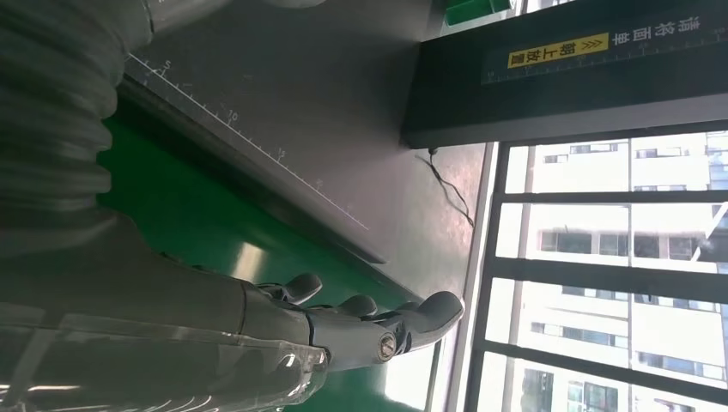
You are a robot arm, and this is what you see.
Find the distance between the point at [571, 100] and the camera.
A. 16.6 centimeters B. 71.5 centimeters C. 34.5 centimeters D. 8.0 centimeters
C
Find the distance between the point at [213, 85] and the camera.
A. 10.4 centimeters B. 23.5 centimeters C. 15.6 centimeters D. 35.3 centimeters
B
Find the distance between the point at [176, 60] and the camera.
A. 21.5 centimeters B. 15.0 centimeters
A
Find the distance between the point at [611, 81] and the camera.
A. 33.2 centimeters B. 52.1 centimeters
A
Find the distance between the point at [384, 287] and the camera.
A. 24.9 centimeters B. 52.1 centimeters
B
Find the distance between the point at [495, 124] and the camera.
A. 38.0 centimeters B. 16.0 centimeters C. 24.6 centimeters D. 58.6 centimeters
A
